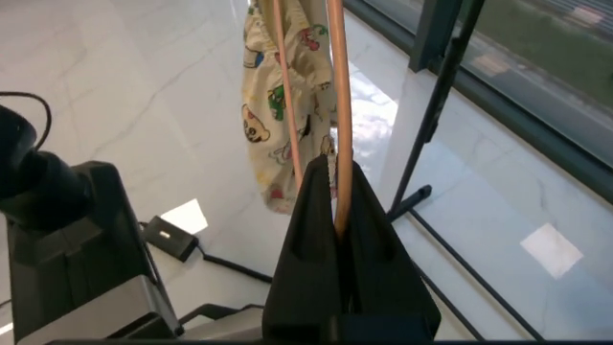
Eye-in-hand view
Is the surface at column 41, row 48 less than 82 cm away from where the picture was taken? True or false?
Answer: false
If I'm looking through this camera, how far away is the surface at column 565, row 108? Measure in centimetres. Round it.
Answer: Depth: 118 cm.
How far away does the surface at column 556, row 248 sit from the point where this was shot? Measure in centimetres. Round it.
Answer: Estimated at 107 cm.
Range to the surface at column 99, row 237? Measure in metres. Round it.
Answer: It's about 0.41 m away.
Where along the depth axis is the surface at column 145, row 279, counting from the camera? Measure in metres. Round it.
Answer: Approximately 0.38 m.
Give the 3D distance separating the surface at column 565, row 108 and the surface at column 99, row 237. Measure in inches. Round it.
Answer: roughly 60 in
